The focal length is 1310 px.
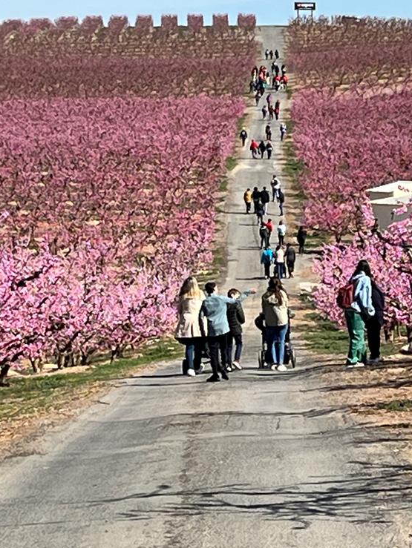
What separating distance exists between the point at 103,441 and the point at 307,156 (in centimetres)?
6624

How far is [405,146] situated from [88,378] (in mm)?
56508

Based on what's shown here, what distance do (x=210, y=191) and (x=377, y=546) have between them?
65307mm

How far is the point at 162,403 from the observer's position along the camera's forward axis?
1716 centimetres

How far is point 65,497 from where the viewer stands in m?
10.2

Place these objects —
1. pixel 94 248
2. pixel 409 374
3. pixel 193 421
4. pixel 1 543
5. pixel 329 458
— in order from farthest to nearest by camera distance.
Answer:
pixel 94 248, pixel 409 374, pixel 193 421, pixel 329 458, pixel 1 543

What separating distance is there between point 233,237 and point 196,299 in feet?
144

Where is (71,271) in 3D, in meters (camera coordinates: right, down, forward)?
(-4.53, -0.10, 44.39)

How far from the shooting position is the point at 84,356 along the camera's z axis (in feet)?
105

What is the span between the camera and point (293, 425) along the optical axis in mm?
14032

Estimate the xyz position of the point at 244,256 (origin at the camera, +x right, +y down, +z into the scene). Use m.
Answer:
(1.76, -0.81, 59.85)

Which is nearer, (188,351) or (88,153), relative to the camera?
(188,351)

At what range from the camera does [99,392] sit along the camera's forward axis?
20.0 meters

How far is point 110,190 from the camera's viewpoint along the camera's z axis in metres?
70.2

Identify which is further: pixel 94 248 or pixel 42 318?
pixel 94 248

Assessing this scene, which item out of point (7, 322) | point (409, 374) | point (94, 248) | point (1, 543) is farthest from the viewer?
point (94, 248)

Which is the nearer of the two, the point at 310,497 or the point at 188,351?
the point at 310,497

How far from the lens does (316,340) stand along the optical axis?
114ft

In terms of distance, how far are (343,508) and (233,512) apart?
77 cm

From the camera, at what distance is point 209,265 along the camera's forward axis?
2260 inches

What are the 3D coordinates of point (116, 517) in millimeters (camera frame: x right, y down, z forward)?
(-632, 1713, 9245)

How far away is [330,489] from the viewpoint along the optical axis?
32.6 feet

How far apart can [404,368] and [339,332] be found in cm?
1812
